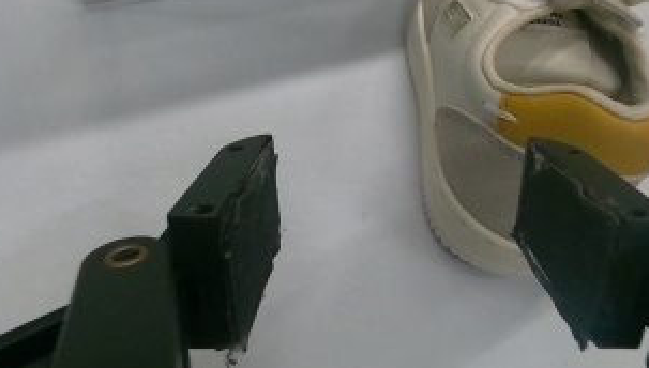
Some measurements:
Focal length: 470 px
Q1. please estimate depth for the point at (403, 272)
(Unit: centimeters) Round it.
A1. The camera sees the point at (403, 272) at a depth of 15 centimeters.

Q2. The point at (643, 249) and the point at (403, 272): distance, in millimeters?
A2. The vector from the point at (643, 249) to the point at (403, 272) has a length of 89 millimeters.

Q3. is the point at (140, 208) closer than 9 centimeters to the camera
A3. no

